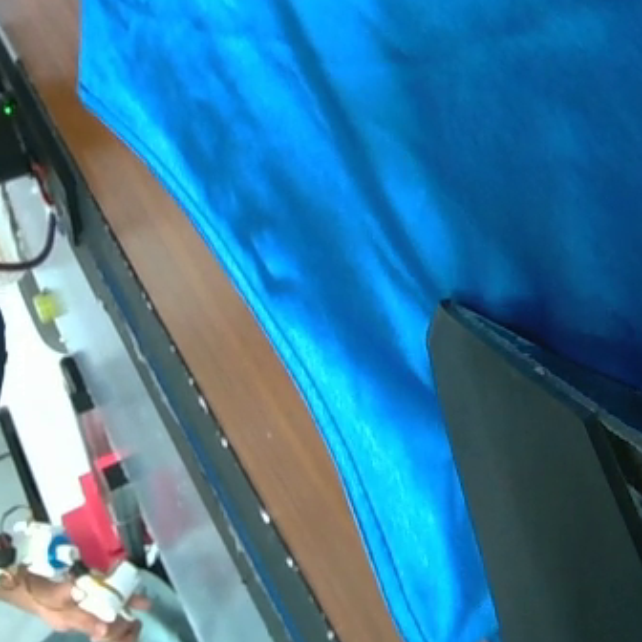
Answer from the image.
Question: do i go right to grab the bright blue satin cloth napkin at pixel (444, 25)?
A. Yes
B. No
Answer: A

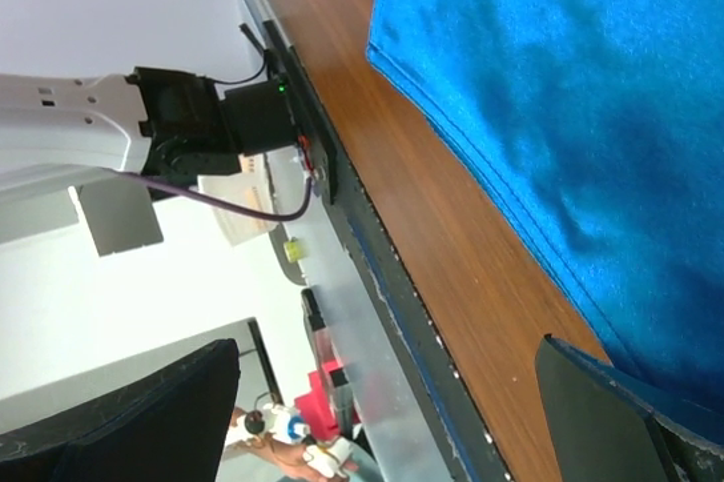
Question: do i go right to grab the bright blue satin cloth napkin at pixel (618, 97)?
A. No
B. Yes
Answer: B

